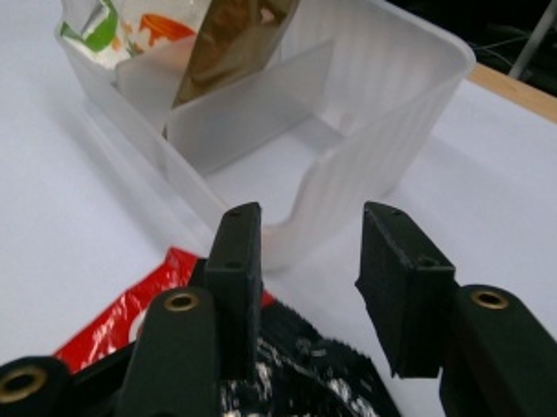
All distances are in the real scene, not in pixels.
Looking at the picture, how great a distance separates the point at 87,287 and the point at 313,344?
0.393 feet

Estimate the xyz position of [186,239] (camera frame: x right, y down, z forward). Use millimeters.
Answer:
(-52, 18, 227)

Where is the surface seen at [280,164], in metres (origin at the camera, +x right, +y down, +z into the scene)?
(0.001, -0.030, 0.269)

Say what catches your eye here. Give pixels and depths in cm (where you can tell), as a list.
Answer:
- clear plastic bin (386,105)
- divider (258,105): 25.0 cm
- red packet (118,318): 16.5 cm

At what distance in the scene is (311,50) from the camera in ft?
0.824

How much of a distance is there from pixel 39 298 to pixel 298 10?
0.773 feet

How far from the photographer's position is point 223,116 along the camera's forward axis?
23.4 cm

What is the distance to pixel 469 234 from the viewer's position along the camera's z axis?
24.2 centimetres

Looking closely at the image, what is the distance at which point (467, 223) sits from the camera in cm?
24.7

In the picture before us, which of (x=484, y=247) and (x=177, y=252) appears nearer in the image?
(x=177, y=252)

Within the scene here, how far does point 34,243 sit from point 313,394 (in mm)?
171

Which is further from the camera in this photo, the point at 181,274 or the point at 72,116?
the point at 72,116

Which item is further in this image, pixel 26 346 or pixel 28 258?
pixel 28 258

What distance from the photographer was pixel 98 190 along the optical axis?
24.5 centimetres

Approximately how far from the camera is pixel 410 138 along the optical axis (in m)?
0.203

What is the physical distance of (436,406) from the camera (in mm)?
180

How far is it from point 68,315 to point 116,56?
0.559 feet

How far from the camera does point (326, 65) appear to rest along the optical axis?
27.1 cm
